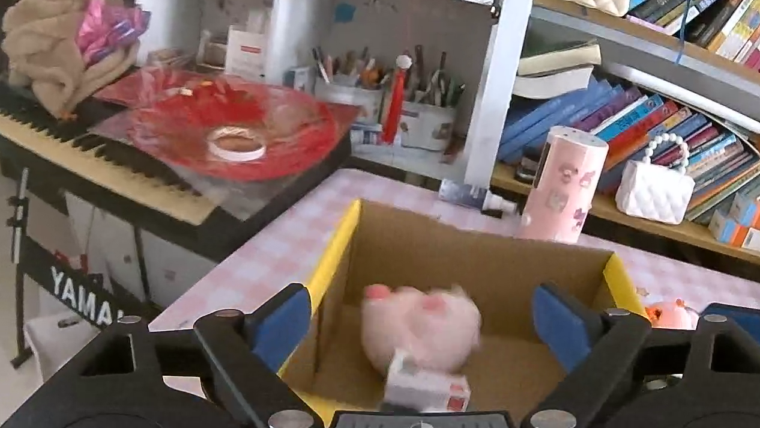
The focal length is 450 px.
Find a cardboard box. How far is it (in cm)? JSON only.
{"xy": [751, 213], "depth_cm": 61.8}
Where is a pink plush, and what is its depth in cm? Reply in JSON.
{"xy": [437, 324], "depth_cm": 32.9}
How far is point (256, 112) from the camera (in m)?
0.663
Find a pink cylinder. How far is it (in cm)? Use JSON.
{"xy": [574, 155], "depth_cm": 52.6}
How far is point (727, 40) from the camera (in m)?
0.587
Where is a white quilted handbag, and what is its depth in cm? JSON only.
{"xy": [651, 191], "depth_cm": 63.9}
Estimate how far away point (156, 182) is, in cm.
51.8
